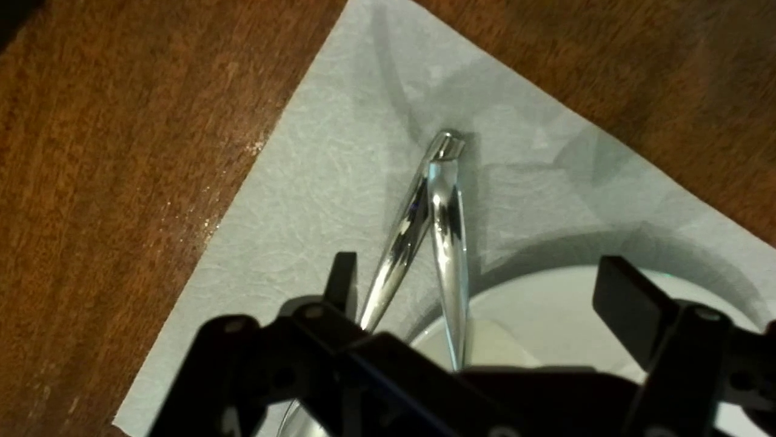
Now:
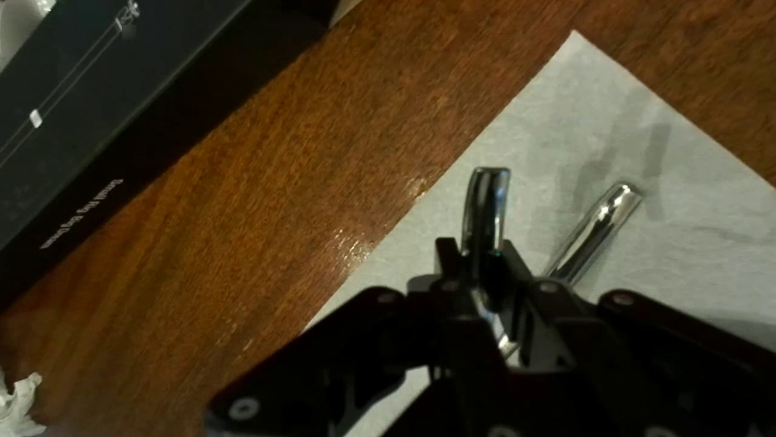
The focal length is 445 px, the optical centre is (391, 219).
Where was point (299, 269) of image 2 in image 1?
[112, 302]
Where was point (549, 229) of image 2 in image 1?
[385, 191]
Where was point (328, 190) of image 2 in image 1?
[119, 201]
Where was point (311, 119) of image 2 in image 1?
[66, 115]
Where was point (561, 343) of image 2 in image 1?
on the gripper
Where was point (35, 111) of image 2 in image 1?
out of view
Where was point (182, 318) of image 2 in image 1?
out of view
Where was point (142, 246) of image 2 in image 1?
out of view
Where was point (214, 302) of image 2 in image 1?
[6, 370]
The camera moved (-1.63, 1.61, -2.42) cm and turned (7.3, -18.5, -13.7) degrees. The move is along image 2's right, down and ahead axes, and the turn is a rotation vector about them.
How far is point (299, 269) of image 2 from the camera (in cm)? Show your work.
Same point in image 1: (112, 302)
Lens distortion: small
Without the rotation = (112, 302) rotated by (-7.3, 18.5, 13.7) degrees = (263, 301)
Disparity in x = 263 - 299 = -36 px
Pixels from centre = 263 - 391 = -128 px
Depth = (focal length · move right - pixels from centre · move ahead) / disparity = (445 · (-1.63) - (-128) · (-2.42)) / (-36) = (-725.35 - 309.76) / (-36) = -1035.11 / (-36) = 28.8 cm
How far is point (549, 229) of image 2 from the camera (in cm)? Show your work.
Same point in image 1: (385, 191)
Lens distortion: small
Without the rotation = (385, 191) rotated by (-7.3, 18.5, 13.7) degrees = (532, 265)
Disparity in y = 265 - 229 = 36 px
Pixels from centre = 265 - 219 = 46 px
Depth = (focal length · move down - pixels from centre · move ahead) / disparity = (445 · 1.61 - 46 · (-2.42)) / 36 = (716.45 - (-111.32)) / 36 = 827.77 / 36 = 23.0 cm
